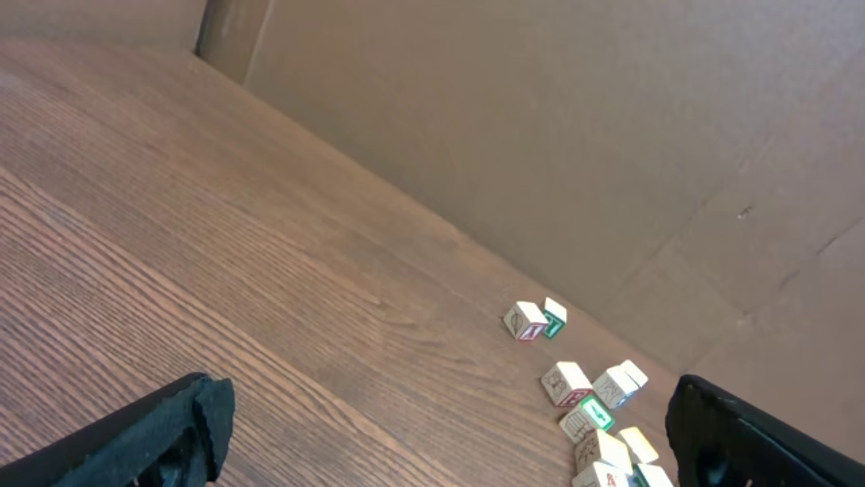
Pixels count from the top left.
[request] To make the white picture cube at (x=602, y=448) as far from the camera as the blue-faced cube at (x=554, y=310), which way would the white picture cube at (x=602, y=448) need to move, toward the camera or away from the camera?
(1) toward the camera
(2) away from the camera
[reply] (2) away from the camera
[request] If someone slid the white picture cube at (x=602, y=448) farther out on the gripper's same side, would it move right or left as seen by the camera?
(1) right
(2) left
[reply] (1) right
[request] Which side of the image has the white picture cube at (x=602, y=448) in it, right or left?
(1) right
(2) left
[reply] (1) right
